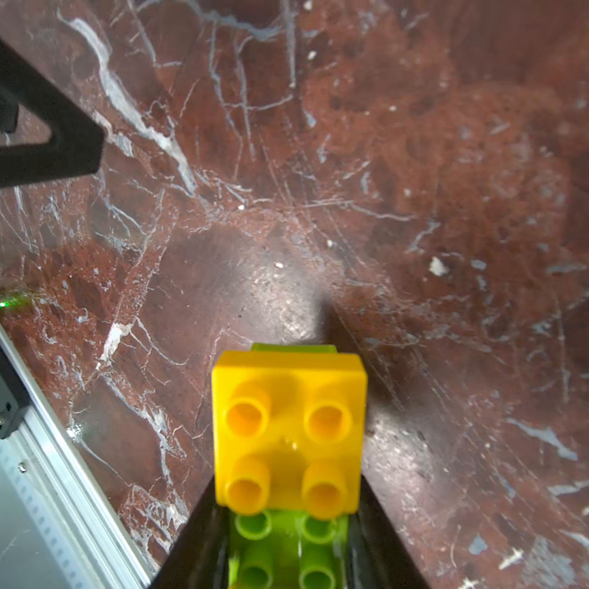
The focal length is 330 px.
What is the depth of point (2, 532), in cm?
37.2
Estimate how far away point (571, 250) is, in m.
0.102
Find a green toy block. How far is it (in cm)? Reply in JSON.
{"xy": [287, 548], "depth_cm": 8.2}
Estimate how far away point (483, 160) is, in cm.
10.8
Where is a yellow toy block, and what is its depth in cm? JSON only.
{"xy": [287, 397], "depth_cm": 7.6}
